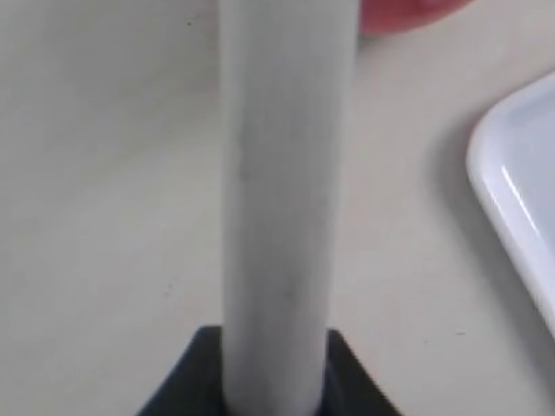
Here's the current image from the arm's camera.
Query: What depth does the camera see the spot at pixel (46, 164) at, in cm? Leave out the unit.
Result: 36.1
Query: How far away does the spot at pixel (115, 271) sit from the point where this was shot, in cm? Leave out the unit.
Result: 36.1
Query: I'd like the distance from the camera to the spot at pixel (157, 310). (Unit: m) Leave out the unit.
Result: 0.360
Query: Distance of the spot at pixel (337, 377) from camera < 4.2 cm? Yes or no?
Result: no
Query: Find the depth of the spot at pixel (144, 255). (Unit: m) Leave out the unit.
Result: 0.358
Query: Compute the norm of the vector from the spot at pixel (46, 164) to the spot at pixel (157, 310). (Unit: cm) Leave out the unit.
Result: 10.0
